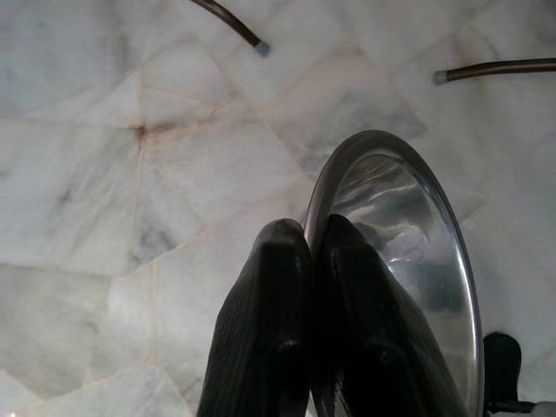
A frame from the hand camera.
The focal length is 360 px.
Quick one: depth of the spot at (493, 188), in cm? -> 70.9 cm
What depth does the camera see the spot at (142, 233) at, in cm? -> 73.9 cm
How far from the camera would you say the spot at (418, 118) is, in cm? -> 75.1 cm
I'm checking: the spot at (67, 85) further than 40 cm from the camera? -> yes
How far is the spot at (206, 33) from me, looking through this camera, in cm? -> 79.8 cm
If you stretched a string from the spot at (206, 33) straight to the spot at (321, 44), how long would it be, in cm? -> 26.2 cm
